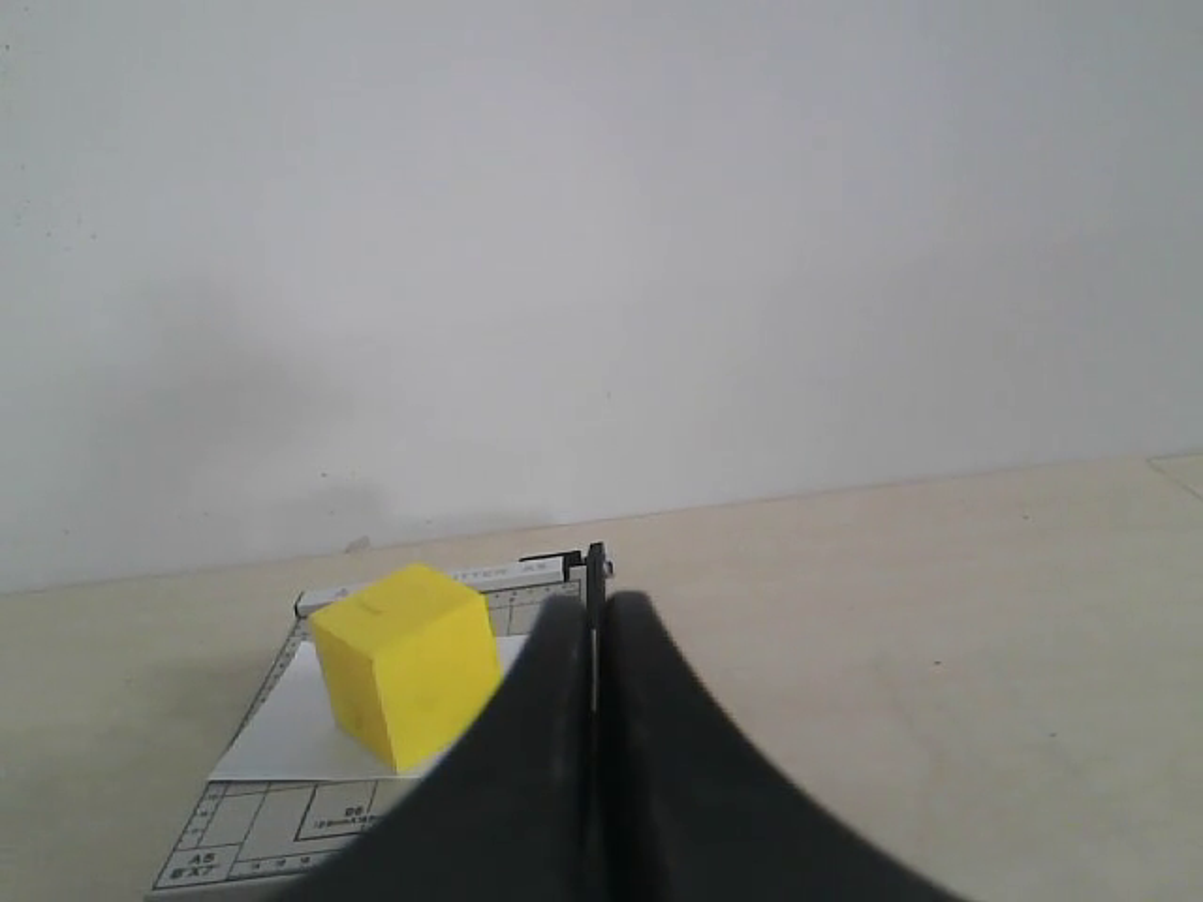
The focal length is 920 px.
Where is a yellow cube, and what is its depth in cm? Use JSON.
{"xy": [406, 649], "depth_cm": 41.0}
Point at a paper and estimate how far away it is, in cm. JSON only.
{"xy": [294, 741], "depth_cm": 45.1}
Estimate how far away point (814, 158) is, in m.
0.62
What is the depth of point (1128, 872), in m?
0.36
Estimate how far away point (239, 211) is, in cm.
63.7
